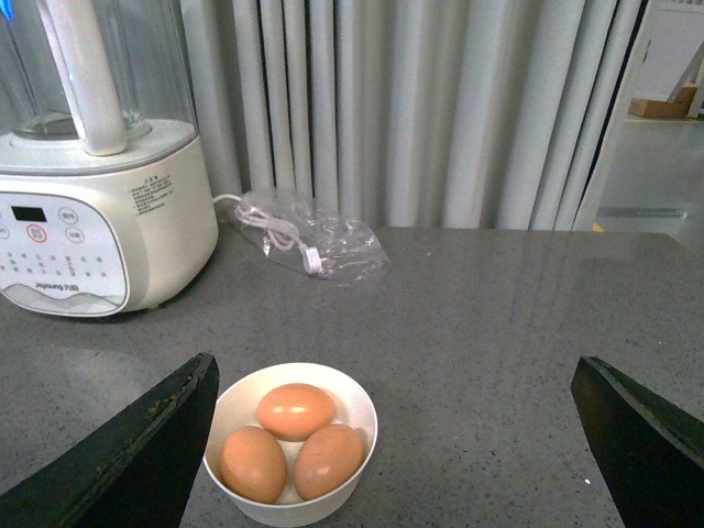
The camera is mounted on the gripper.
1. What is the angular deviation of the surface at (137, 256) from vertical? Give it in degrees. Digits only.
1
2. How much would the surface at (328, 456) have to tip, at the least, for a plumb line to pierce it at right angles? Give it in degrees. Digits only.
7
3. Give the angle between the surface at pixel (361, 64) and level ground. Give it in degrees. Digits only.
88
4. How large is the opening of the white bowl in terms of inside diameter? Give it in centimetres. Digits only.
10.8
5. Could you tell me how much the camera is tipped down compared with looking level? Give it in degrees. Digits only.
30
